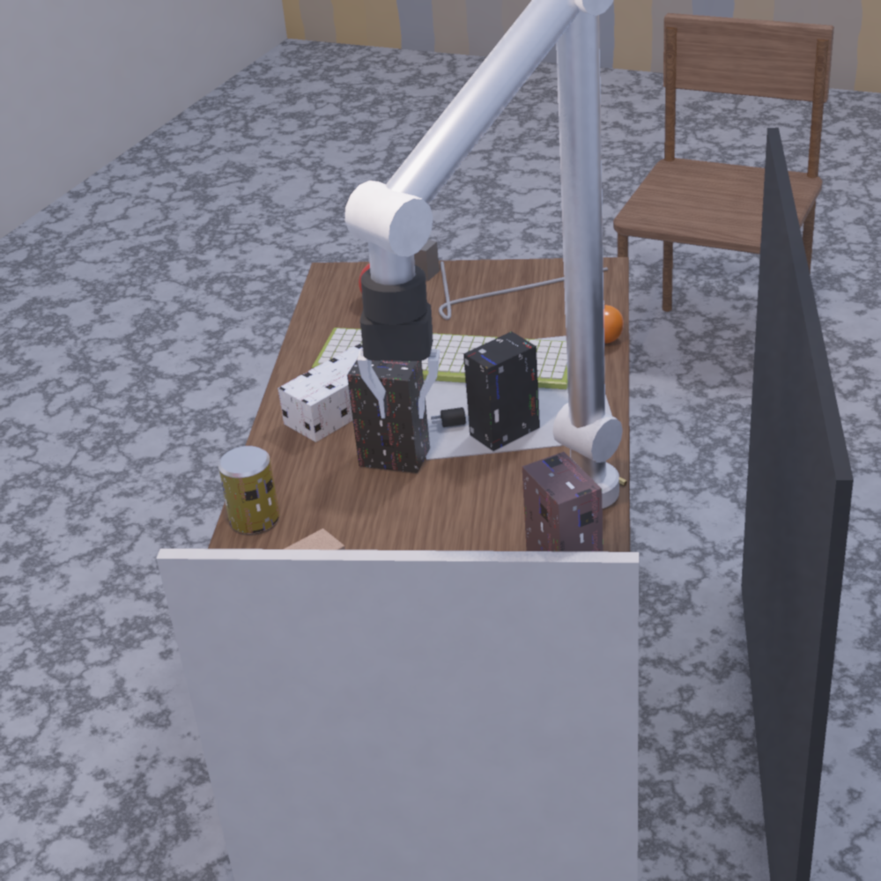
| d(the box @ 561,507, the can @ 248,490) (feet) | 1.6 |
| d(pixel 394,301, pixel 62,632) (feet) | 6.0 |
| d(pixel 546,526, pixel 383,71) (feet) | 14.0 |
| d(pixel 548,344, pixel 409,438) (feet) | 1.3 |
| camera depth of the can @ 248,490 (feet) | 6.8 |
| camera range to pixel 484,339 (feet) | 8.1 |
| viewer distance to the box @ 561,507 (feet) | 6.0 |
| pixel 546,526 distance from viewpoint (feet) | 6.2 |
